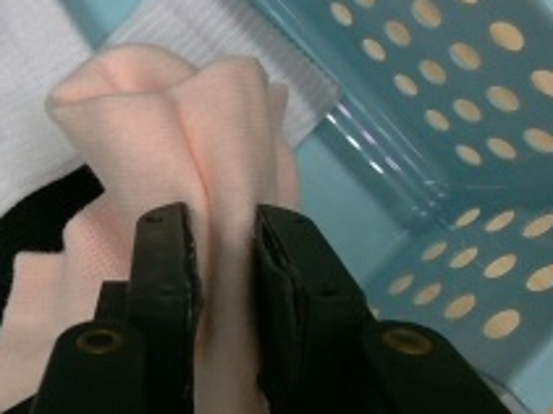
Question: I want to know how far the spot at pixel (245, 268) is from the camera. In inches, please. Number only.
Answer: 4.1

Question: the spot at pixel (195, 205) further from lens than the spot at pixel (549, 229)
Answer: no

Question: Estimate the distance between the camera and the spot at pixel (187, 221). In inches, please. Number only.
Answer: 4.1

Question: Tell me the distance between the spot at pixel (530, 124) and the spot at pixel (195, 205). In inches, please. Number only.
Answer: 3.8

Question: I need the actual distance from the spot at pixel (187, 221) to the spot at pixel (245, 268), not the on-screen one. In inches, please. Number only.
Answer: 0.5

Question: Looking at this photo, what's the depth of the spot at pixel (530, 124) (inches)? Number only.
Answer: 6.4

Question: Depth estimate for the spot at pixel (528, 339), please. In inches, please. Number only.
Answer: 5.4

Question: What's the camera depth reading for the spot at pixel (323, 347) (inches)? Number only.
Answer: 3.1

